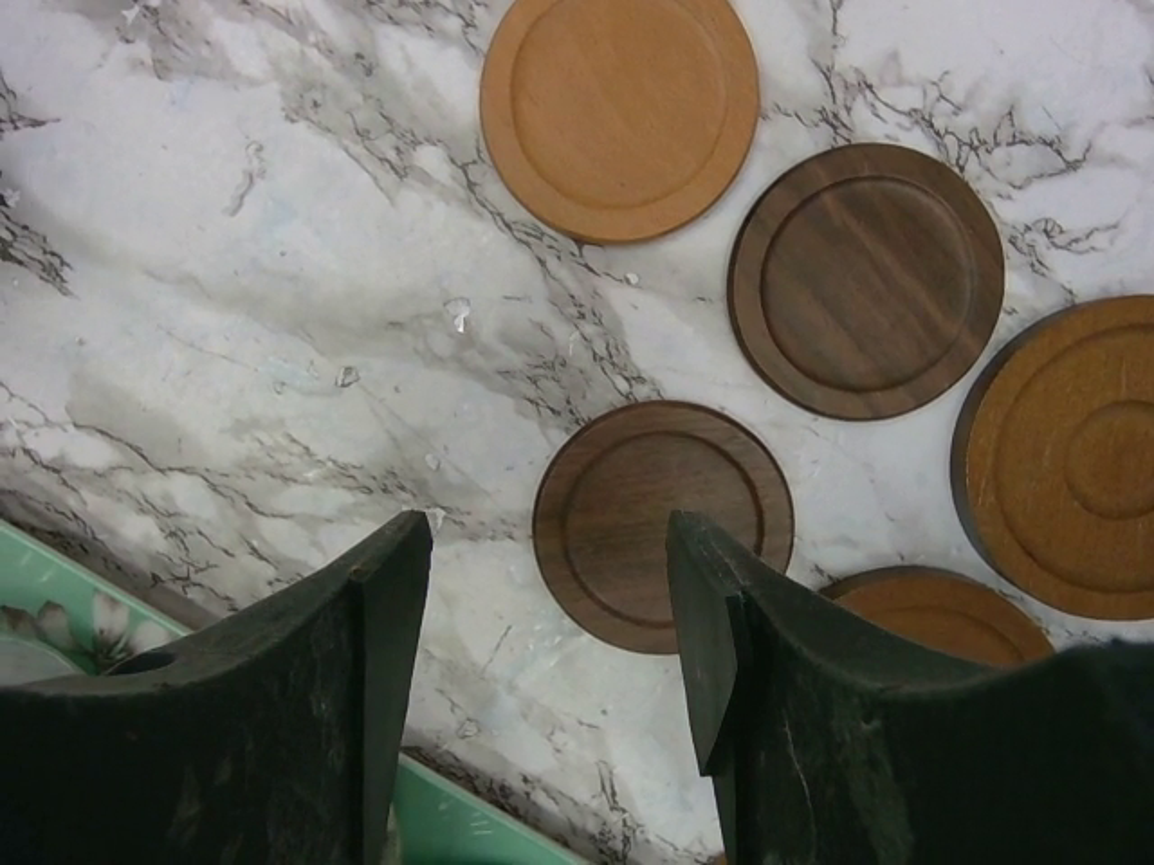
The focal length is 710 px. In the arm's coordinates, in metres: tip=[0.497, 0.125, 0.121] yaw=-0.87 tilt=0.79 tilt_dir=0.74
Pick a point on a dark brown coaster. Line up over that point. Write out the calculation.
Dark brown coaster: at (646, 460)
Spot straight below the gripper: (566, 463)
Offset right in the picture ≈ 0.027 m
Offset up in the picture ≈ 0.001 m
Picture right, in the arm's axes = (cos(yaw), sin(yaw)) = (cos(-0.87), sin(-0.87)) = (0.645, -0.764)
Picture up, in the arm's axes = (-sin(yaw), cos(yaw)) = (0.764, 0.645)
Move = offset right × picture right + offset up × picture up = 0.027 × (0.645, -0.764) + 0.001 × (0.764, 0.645) = (0.018, -0.020) m
New position = tip + move = (0.497, 0.125) + (0.018, -0.020) = (0.515, 0.105) m
Length of the move = √(0.018² + (-0.020)²) = 0.027 m
Already lined up (within 0.02 m)? 0.027 ≥ 0.02, so no
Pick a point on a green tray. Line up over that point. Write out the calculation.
Green tray: at (54, 602)
Spot straight below the gripper: (566, 463)
Offset right in the picture ≈ -0.190 m
Offset up in the picture ≈ -0.052 m
Picture right, in the arm's axes = (cos(yaw), sin(yaw)) = (cos(-0.87), sin(-0.87)) = (0.645, -0.764)
Picture up, in the arm's axes = (-sin(yaw), cos(yaw)) = (0.764, 0.645)
Move = offset right × picture right + offset up × picture up = -0.190 × (0.645, -0.764) + (-0.052) × (0.764, 0.645) = (-0.162, 0.112) m
New position = tip + move = (0.497, 0.125) + (-0.162, 0.112) = (0.335, 0.237) m
Length of the move = √((-0.162)² + 0.112²) = 0.197 m
Already lined up (within 0.02 m)? 0.197 ≥ 0.02, so no
